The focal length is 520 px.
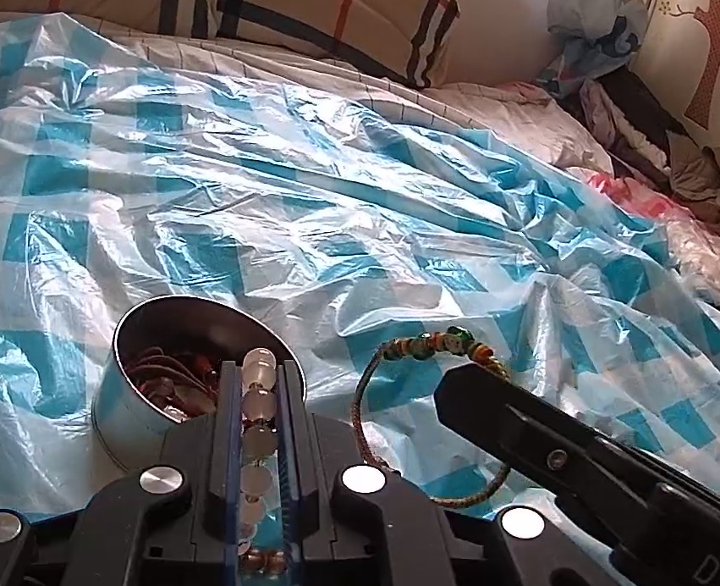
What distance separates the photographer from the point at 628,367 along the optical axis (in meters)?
0.462

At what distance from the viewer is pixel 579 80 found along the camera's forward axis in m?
1.374

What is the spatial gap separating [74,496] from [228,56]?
0.790 meters

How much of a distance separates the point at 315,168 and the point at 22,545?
562mm

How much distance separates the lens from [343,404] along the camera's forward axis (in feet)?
1.038

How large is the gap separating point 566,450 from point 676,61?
186.8cm

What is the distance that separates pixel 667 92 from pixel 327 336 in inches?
67.11

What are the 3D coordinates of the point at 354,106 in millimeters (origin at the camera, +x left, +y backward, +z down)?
(1, -804, -297)

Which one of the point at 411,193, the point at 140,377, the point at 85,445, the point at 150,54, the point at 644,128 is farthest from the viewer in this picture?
the point at 644,128

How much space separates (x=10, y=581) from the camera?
52mm

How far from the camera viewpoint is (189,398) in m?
0.260

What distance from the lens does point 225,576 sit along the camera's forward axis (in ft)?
0.222

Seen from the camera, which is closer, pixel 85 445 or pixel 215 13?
pixel 85 445

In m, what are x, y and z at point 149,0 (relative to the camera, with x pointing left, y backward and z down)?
(0.354, -0.762, -0.518)

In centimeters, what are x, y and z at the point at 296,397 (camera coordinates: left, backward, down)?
(1.3, -10.8, 2.2)

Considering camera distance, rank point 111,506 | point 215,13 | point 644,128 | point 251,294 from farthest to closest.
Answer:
point 644,128, point 215,13, point 251,294, point 111,506

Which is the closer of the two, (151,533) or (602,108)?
(151,533)

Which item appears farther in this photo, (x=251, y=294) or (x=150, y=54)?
(x=150, y=54)

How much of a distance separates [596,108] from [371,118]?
89.2 centimetres

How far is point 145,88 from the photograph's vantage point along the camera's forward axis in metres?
0.627

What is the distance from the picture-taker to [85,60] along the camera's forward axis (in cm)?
60.1

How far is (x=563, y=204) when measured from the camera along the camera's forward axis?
75.0cm

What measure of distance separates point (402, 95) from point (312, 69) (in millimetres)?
175
